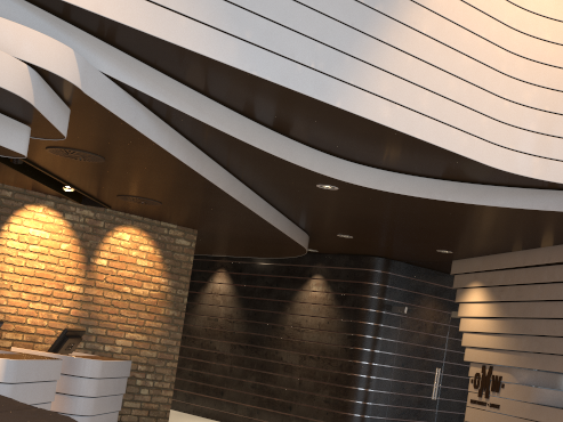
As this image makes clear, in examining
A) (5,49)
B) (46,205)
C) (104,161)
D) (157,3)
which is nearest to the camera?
(5,49)

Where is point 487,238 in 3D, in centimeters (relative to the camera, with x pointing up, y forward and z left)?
(-29, 1044, -212)

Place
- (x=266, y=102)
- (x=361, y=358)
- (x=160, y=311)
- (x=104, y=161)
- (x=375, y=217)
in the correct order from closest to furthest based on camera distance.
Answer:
(x=266, y=102), (x=104, y=161), (x=375, y=217), (x=160, y=311), (x=361, y=358)

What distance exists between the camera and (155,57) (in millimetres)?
6174

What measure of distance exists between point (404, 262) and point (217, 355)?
365cm

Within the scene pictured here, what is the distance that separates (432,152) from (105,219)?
15.9ft

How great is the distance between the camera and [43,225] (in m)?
10.8

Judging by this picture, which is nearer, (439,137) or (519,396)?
(439,137)

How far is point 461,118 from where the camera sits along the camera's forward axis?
7.52 m

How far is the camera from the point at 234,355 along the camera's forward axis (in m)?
15.4

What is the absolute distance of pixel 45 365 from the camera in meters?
7.79

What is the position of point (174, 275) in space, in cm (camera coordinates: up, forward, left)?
(-77, 1193, 127)

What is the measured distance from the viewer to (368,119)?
22.6 feet

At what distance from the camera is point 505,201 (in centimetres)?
838

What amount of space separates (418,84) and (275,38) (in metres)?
1.34

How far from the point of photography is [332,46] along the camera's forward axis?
6640 millimetres

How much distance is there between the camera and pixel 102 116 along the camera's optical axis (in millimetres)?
6331

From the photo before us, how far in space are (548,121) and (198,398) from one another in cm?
926

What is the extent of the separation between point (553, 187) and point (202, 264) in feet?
29.4

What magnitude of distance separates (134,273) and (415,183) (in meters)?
4.24

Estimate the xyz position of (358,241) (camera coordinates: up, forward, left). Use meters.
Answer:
(-0.38, 12.35, -0.94)

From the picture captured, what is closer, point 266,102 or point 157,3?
point 157,3

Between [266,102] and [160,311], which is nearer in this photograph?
[266,102]
